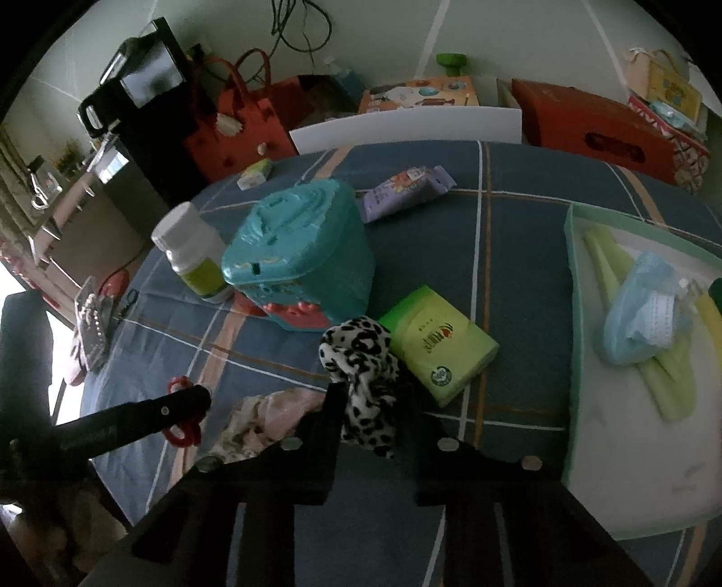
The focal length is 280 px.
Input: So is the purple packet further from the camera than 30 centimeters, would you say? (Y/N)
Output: N
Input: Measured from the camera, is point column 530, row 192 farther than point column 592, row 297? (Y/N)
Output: Y
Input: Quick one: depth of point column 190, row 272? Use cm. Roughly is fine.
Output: 22 centimeters
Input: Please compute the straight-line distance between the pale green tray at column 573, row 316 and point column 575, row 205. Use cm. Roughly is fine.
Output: 10 centimeters
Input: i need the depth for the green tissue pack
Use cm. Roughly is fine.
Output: 15 centimeters
